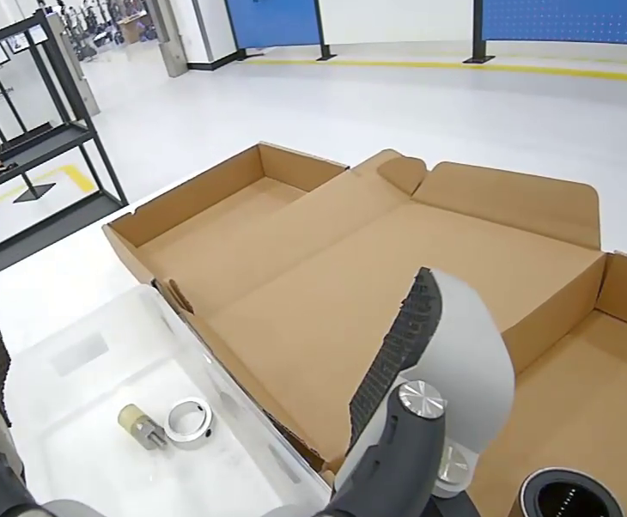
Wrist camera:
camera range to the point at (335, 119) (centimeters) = 276
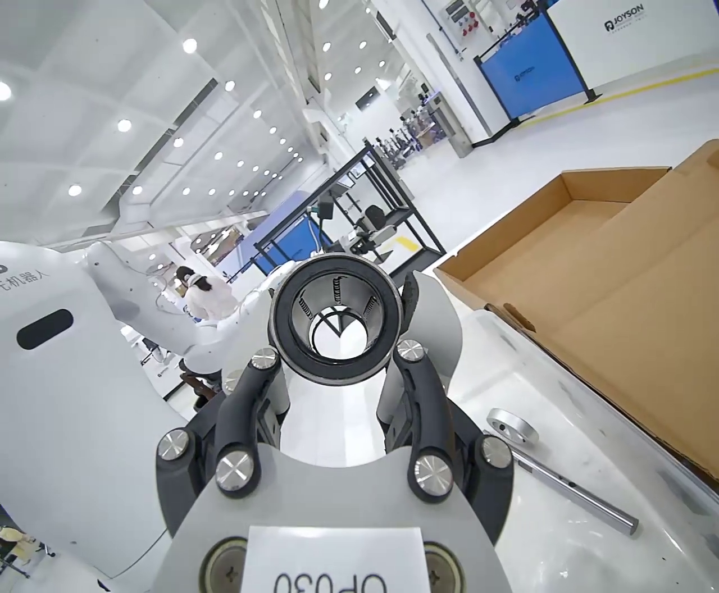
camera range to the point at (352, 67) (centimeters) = 521
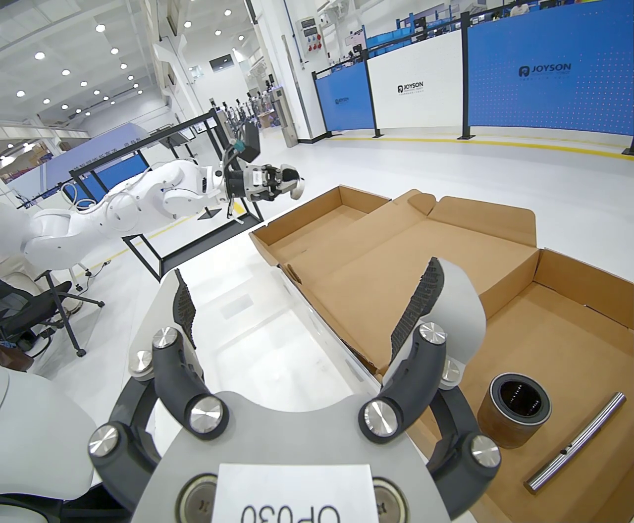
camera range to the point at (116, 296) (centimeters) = 235
